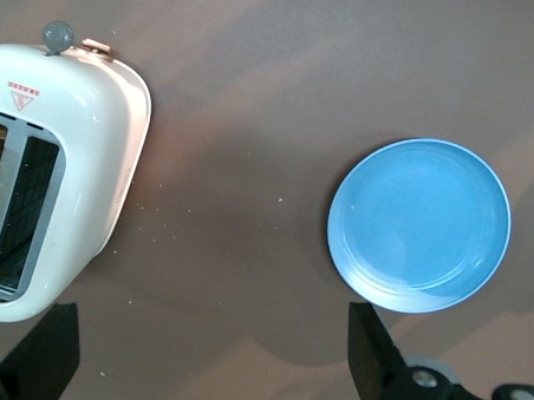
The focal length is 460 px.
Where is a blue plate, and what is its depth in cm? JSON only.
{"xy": [417, 222], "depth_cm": 51.9}
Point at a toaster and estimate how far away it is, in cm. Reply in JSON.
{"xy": [88, 135], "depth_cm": 34.5}
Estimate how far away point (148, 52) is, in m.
0.496
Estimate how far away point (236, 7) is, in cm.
48.9
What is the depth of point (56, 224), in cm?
35.5
